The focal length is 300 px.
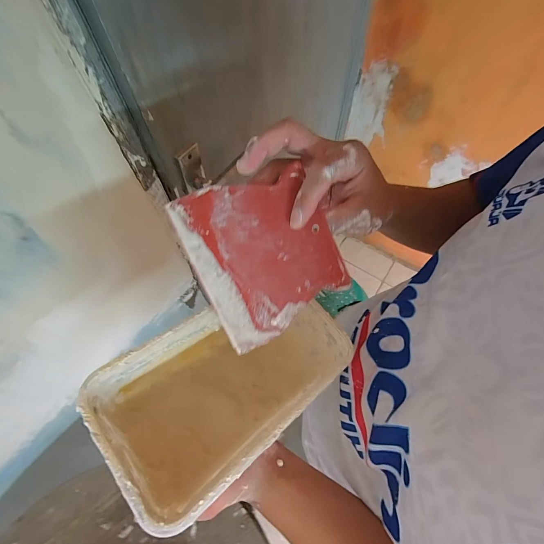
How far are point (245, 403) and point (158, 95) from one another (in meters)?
0.425

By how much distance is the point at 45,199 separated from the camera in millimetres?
387

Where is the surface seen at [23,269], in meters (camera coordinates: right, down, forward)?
(-0.340, -0.003, 0.411)

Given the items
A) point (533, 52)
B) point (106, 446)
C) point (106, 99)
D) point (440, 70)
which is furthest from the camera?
point (440, 70)

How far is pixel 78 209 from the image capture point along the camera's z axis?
0.435 m

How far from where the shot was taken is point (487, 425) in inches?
6.82

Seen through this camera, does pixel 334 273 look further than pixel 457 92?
No

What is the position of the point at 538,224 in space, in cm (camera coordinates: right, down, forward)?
(16.6, -2.9, 18.7)

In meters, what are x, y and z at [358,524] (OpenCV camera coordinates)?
(0.085, 0.249, 0.296)

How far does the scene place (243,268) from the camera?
0.749 ft

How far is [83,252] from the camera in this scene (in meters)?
0.483

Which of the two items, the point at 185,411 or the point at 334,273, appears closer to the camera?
the point at 334,273

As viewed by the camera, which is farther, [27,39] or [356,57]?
[356,57]

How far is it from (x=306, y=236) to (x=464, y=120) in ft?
3.564

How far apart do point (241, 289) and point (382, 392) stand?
16.2 cm

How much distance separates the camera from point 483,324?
201 millimetres

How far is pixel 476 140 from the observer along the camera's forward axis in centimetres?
100.9

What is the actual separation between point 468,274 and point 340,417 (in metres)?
0.193

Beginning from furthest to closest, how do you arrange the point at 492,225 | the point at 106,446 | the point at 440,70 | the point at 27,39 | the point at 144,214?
the point at 440,70, the point at 144,214, the point at 27,39, the point at 492,225, the point at 106,446

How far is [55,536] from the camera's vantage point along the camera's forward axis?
0.563 meters

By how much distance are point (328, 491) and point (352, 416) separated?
0.082m

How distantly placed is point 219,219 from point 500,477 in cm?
22.6

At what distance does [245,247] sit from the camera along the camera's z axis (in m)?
0.226
